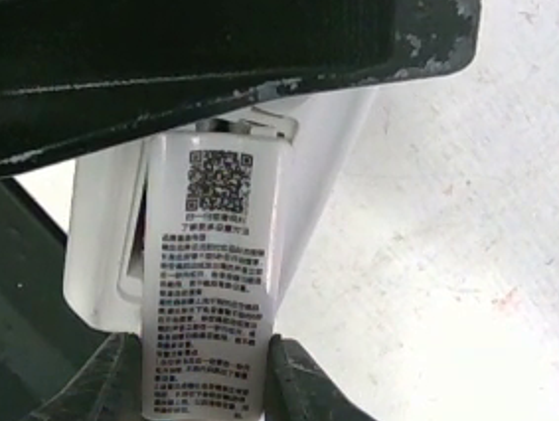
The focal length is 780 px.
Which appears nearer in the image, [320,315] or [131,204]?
[131,204]

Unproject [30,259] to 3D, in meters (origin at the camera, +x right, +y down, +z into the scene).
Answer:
(-0.106, 0.021, 0.323)

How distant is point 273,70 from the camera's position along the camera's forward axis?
0.362 ft

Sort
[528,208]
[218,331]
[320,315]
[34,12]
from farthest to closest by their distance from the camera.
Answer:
[320,315] > [528,208] > [218,331] > [34,12]

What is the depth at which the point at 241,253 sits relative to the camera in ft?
0.44

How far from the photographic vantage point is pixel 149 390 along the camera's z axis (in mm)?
140

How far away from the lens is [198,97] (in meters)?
0.11

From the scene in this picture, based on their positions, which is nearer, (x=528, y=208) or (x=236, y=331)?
(x=236, y=331)

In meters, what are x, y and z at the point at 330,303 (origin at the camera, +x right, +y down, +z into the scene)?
(0.021, 0.039, 0.326)

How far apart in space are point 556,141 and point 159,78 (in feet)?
0.73

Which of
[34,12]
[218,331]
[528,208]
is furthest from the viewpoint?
[528,208]

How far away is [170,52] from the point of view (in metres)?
0.11

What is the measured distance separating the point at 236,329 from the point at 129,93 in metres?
0.05

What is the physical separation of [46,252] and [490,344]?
0.626ft

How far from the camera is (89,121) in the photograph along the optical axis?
0.11 metres

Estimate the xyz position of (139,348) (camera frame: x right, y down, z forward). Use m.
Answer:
(-0.025, 0.024, 0.135)

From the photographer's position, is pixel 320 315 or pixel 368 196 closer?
pixel 368 196

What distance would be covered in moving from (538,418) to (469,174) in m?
0.12

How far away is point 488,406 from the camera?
342 mm

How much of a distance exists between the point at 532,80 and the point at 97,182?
0.636 feet

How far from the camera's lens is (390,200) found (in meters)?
0.31

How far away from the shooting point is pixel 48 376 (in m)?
0.34

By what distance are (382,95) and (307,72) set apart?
0.614ft
